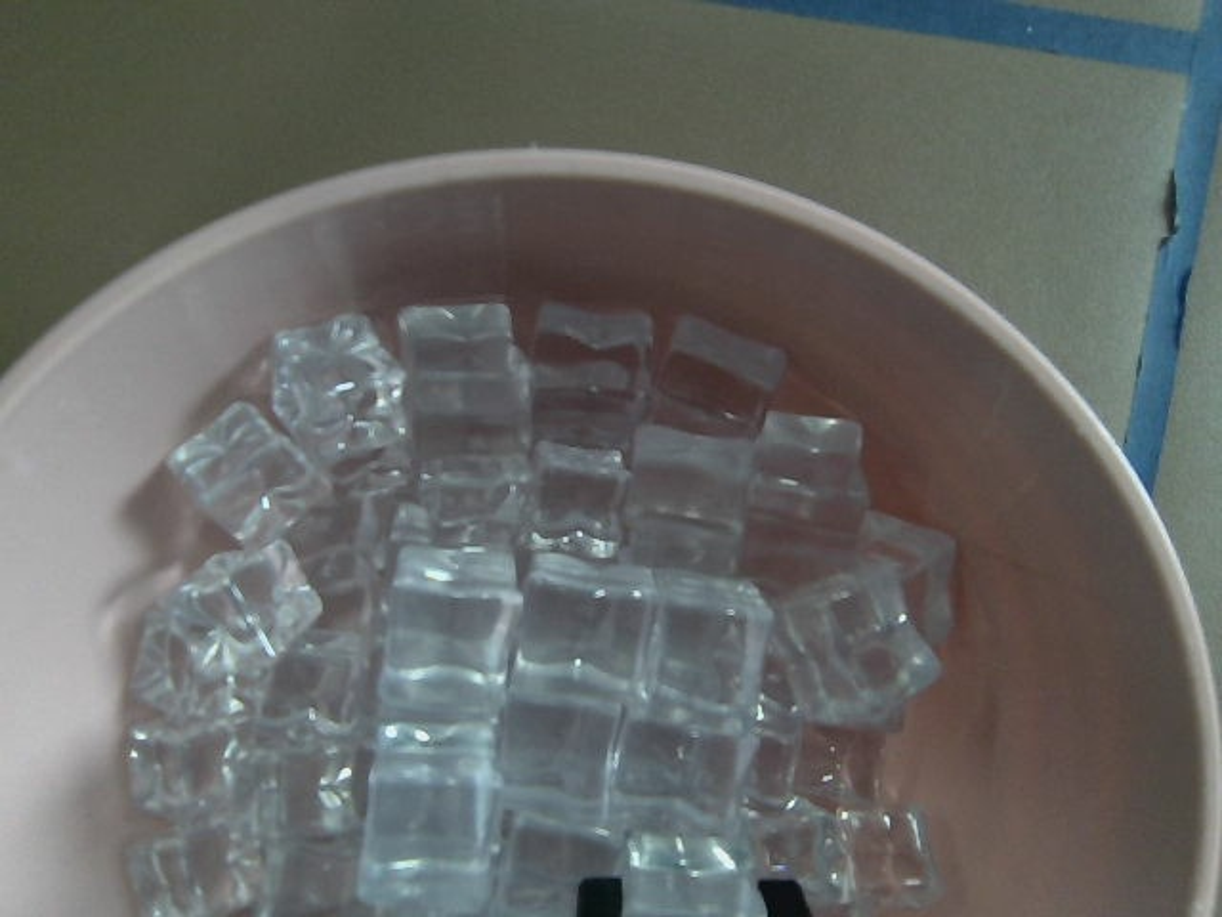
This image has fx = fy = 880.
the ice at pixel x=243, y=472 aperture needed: 2.3 cm.
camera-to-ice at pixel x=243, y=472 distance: 16.2 cm.
